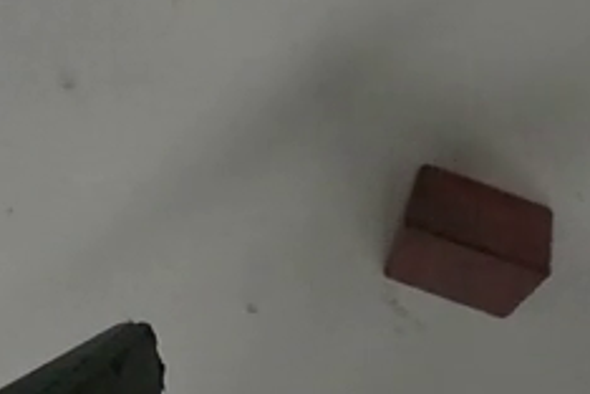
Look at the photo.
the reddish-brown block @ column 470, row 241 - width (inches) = 1.2
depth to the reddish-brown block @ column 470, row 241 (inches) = 7.5
